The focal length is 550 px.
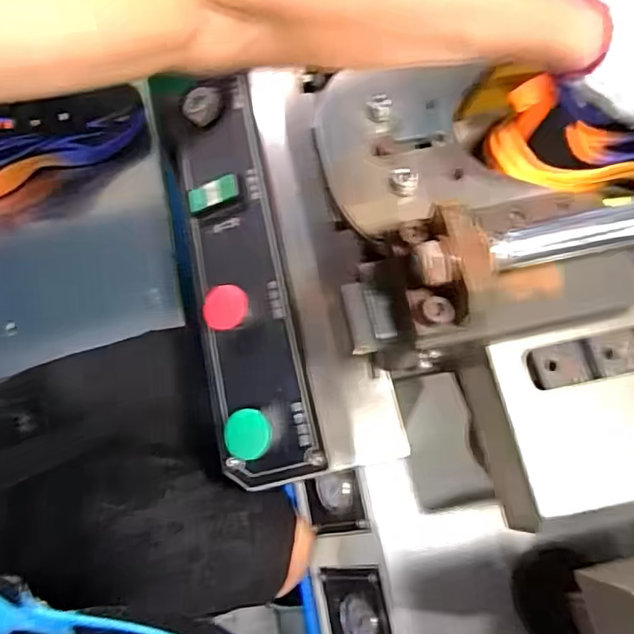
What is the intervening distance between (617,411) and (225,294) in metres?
0.313

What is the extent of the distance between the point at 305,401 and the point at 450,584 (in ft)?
0.784

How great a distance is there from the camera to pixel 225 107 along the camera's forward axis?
55.0cm

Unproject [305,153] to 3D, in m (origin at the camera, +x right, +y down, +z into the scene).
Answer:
(-0.011, -0.141, 0.465)

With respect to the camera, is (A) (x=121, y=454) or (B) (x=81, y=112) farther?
(B) (x=81, y=112)

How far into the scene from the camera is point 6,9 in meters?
0.190

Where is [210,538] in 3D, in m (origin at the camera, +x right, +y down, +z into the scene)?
(-0.098, 0.201, 0.516)

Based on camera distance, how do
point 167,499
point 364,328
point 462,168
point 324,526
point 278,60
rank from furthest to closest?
point 324,526 > point 167,499 > point 462,168 > point 364,328 > point 278,60

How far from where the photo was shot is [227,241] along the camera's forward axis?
611 mm

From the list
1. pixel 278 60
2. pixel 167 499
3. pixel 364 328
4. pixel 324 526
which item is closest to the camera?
pixel 278 60

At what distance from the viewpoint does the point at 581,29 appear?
317mm

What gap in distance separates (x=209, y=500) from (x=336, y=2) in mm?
430

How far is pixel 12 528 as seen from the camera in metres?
0.472

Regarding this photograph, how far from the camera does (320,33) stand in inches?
11.56

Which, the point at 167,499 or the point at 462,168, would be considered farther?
the point at 167,499

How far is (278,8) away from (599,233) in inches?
8.46

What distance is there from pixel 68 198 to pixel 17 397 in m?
0.305

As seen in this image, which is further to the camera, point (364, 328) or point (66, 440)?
point (66, 440)

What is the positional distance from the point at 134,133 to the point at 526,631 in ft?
2.299

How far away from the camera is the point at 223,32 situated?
27.9 centimetres

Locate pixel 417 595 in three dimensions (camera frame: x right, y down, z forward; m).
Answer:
(0.094, 0.261, 0.538)

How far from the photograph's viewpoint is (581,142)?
0.410m

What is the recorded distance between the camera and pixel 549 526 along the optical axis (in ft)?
1.716
